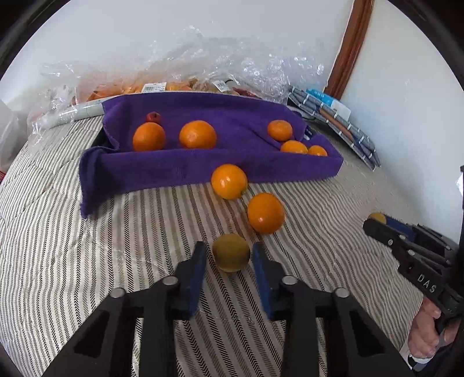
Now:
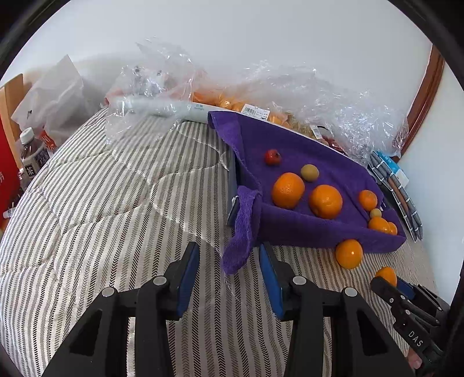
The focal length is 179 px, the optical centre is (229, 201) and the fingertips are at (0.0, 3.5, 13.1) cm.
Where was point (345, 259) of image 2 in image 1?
[222, 188]
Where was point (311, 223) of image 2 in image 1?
[161, 156]
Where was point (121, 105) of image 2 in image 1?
[35, 125]
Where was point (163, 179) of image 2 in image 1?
[64, 167]
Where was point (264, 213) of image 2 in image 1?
[104, 161]
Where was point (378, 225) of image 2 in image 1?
[289, 148]
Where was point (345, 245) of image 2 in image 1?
[219, 171]
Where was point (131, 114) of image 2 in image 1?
[43, 129]
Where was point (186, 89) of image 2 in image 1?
[76, 94]
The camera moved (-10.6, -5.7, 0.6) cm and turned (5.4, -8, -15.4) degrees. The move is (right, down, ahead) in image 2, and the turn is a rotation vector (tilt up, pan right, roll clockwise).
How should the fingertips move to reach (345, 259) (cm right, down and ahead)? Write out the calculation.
In image 1: (222, 188)
Lens distortion: too large to triangulate
Estimated depth ≈ 15.1 cm
Right of the camera ≈ 12.2 cm
Down from the camera ≈ 6.1 cm
Offset = (right, down, depth) − fingertips = (12.2, 6.1, 15.1) − (0.0, 3.5, 13.1) = (12.2, 2.6, 2.0) cm
Would the fingertips close on that exact spot? no
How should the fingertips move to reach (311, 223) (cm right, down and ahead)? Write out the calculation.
In image 1: (161, 156)
Lens distortion: too large to triangulate
Estimated depth ≈ 14.6 cm
Right of the camera ≈ 7.4 cm
Down from the camera ≈ 2.0 cm
Offset = (right, down, depth) − fingertips = (7.4, 2.0, 14.6) − (0.0, 3.5, 13.1) = (7.4, -1.5, 1.5) cm
Would the fingertips close on that exact spot? no
